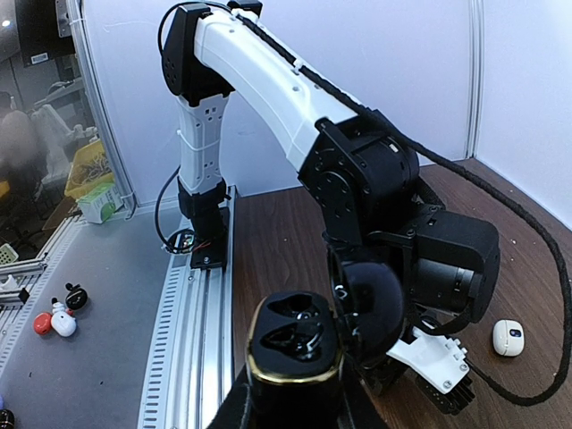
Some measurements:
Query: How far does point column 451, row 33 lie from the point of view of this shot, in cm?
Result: roughly 64.5 centimetres
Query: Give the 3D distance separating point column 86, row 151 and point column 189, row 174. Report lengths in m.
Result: roughly 0.756 metres
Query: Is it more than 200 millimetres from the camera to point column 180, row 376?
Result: yep
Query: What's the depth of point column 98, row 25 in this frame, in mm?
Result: roughly 519 millimetres
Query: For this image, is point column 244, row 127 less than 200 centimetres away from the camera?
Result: yep
